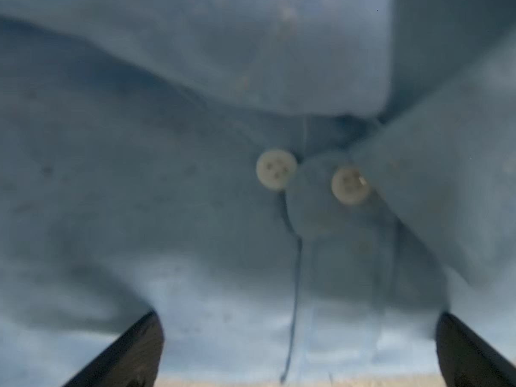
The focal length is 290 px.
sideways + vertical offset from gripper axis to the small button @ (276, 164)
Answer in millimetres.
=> Left by 5 millimetres, up by 48 millimetres
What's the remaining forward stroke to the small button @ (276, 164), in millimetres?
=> 16 millimetres
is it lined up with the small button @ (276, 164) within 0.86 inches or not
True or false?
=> False
